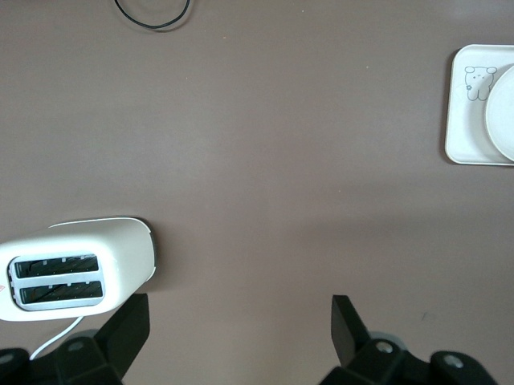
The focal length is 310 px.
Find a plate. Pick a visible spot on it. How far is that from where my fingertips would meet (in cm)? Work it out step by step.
Where the fingertips would meet: pixel (239, 313), depth: about 16.4 cm
Plate: pixel (500, 103), depth: about 59.2 cm
Forward = object depth - fingertip depth = 59.2 - 16.4 = 42.8 cm
Right of the fingertips: about 47.3 cm
Down from the fingertips: about -23.9 cm
Total distance = sqrt(forward^2 + right^2 + down^2) = sqrt(42.8^2 + 47.3^2 + (-23.9)^2) = 68.1 cm
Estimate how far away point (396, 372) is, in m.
0.094
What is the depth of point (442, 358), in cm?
9.8
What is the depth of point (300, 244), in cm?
62.0
